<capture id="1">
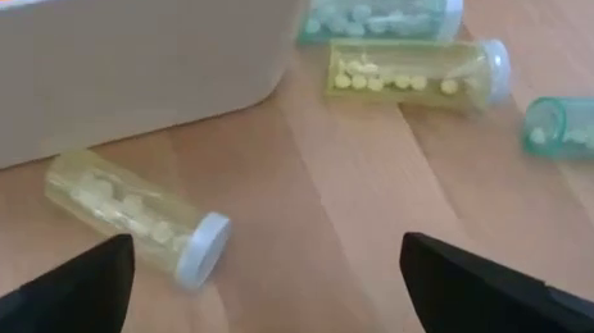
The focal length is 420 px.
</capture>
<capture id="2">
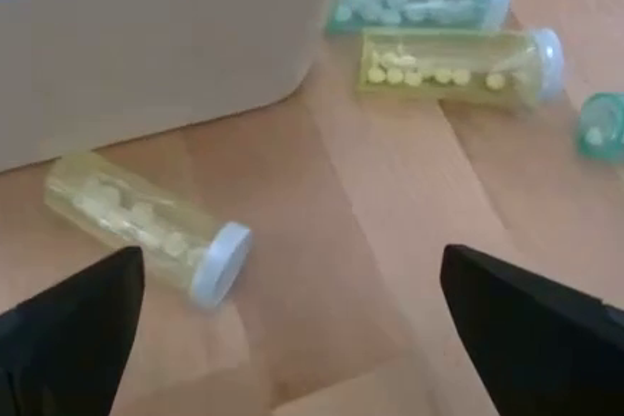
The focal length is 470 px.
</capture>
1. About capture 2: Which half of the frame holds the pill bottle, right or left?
right
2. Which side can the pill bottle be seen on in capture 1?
right
